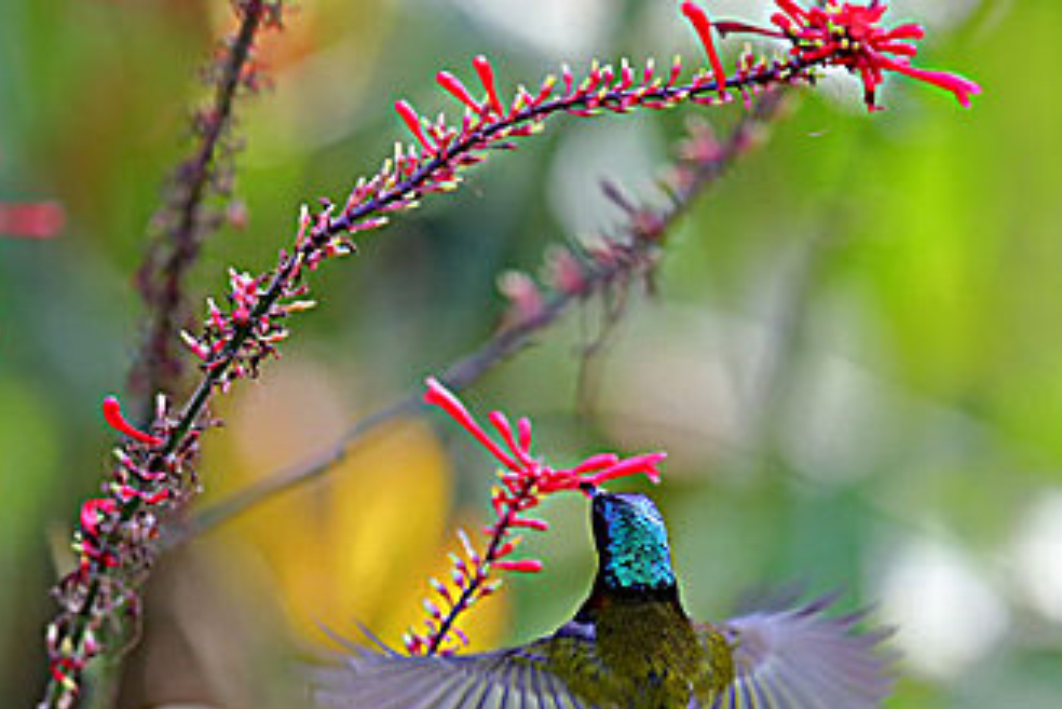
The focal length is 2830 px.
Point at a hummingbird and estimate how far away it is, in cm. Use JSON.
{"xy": [626, 694], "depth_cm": 66.1}
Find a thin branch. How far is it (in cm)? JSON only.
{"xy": [532, 312], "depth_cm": 71.1}
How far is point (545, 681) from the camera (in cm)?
66.5
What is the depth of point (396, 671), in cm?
61.1
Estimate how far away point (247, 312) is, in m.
0.572
